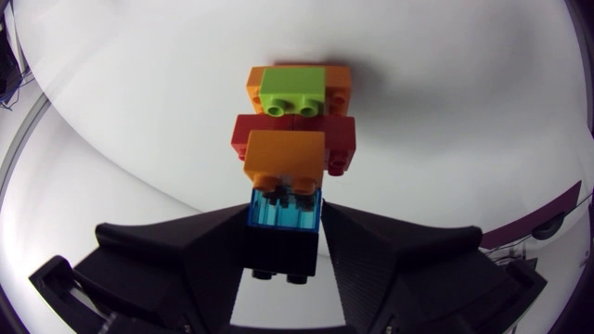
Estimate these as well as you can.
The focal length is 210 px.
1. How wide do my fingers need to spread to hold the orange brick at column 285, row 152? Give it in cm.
1.9 cm
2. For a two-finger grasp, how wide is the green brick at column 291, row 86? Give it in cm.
2.6 cm
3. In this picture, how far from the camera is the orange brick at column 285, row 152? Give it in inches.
2.9 in
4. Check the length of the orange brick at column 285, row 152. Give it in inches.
1.1 in
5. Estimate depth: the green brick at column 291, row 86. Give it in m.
0.081 m
